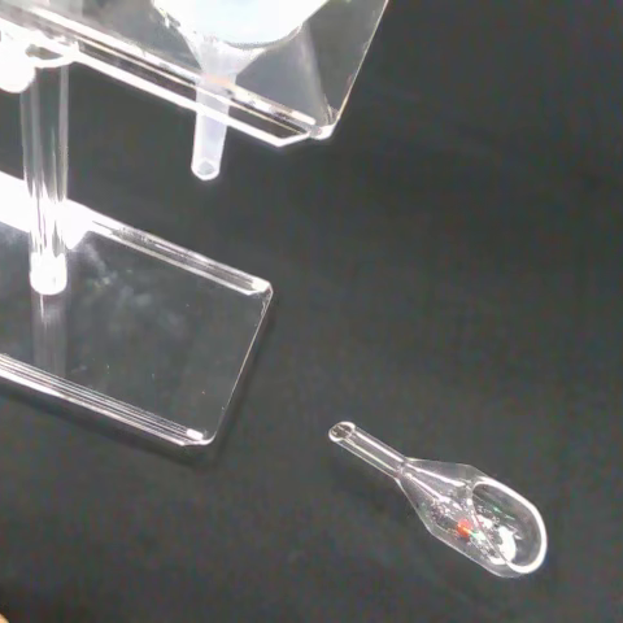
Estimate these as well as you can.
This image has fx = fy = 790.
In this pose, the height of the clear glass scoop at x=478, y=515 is two centimetres.
